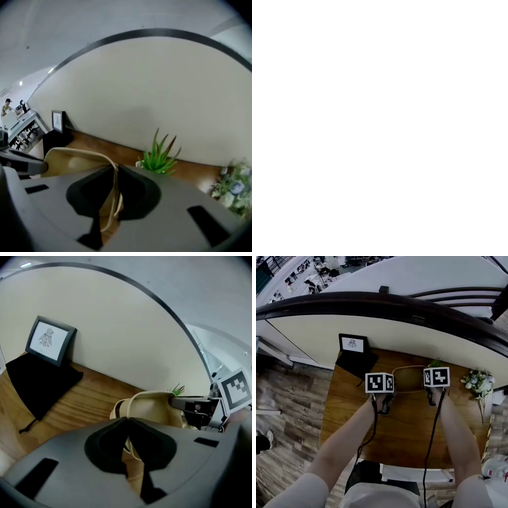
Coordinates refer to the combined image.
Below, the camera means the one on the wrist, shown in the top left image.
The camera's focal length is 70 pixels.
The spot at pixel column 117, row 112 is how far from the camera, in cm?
16.9 cm

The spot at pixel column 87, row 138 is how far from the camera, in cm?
26.3 cm

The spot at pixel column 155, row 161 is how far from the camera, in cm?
11.6 cm

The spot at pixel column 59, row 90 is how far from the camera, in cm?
19.3 cm

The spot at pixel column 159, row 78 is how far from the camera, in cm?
10.1 cm

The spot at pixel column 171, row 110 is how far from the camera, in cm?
12.4 cm

